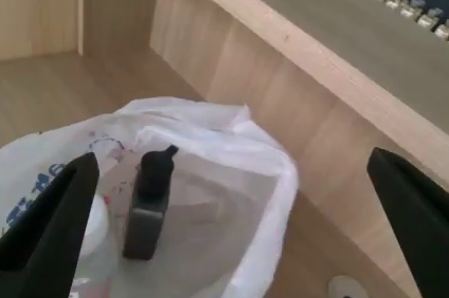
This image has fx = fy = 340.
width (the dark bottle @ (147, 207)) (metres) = 0.035
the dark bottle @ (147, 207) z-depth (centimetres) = 32.2
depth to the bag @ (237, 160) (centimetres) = 33.4
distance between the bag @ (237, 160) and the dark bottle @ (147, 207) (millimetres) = 98
